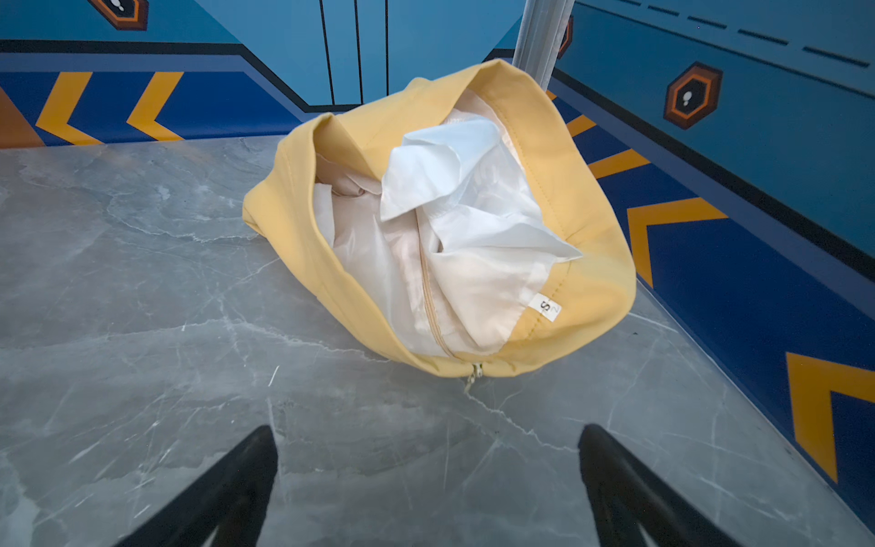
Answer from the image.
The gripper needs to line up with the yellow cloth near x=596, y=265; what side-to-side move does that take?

right by 10.2 centimetres

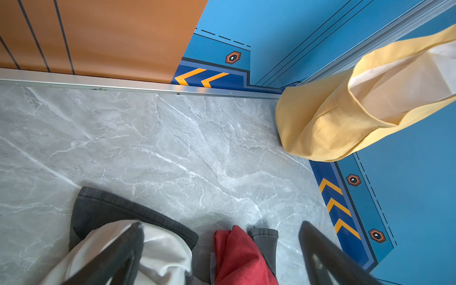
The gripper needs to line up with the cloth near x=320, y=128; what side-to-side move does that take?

right by 25.3 centimetres

